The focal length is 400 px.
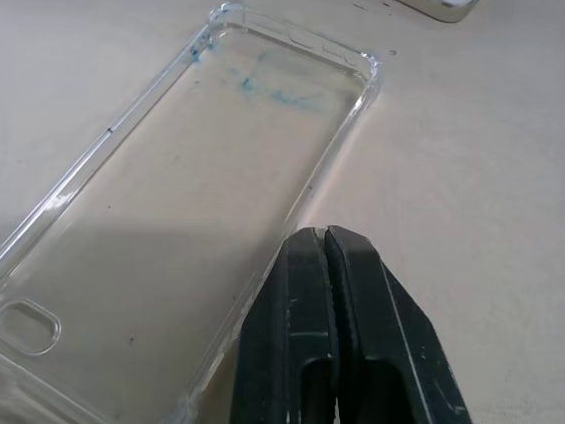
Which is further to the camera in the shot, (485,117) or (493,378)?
(485,117)

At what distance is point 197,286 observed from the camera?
0.326 ft

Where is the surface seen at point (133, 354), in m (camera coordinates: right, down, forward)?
(-0.034, 0.033, 0.089)

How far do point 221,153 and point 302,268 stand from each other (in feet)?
0.19

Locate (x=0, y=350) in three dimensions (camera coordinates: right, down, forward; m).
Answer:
(-0.064, 0.031, 0.086)

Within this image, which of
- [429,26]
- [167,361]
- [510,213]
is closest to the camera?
[167,361]

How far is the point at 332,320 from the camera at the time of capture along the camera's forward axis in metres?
0.06

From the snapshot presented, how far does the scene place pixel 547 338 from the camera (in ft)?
0.33

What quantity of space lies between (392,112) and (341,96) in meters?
0.02

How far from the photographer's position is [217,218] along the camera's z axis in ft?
0.36

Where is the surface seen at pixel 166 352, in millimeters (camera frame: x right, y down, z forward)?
(-27, 32, 89)

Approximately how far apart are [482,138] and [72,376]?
0.13m

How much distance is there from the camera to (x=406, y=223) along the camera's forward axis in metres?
0.11

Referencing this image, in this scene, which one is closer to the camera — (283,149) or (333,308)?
(333,308)

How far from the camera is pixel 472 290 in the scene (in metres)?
0.10

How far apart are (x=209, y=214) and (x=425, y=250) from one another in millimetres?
61

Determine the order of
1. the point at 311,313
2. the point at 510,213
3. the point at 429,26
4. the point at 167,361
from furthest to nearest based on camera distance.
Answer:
the point at 429,26 > the point at 510,213 > the point at 167,361 > the point at 311,313

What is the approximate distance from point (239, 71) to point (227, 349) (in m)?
0.09

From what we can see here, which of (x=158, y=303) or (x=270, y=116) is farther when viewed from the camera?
(x=270, y=116)

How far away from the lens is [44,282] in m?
0.10

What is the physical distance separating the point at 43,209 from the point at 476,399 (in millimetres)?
120

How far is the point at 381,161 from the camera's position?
0.12 meters

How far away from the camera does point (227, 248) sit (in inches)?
4.15
